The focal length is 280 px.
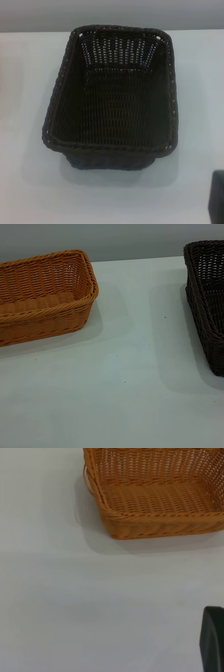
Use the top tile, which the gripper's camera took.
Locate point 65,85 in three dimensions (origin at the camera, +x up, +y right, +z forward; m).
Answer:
(0.045, -0.079, 0.480)

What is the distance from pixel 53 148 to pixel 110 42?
29.3 cm

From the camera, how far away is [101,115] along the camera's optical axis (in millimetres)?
540

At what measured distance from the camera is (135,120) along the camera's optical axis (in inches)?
20.87

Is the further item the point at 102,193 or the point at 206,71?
the point at 206,71

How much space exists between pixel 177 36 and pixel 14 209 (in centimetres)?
55.1

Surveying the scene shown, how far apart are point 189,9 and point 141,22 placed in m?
0.14

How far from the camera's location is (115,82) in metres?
0.60

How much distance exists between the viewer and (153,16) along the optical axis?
2.610ft

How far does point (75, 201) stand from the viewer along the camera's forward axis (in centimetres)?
44.2

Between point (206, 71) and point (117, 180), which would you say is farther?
point (206, 71)

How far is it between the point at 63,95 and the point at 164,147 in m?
0.19

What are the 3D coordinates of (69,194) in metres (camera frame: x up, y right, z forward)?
(-0.130, -0.067, 0.451)

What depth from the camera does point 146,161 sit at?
0.43 metres

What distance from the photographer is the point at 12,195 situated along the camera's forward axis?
45.3 centimetres

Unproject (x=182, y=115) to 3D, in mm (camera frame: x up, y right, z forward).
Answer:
(-7, 139, 554)

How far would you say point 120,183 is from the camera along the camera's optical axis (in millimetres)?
459

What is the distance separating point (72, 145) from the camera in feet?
1.28

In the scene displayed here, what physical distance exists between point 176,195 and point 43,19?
612 mm

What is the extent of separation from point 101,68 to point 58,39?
18.2 centimetres
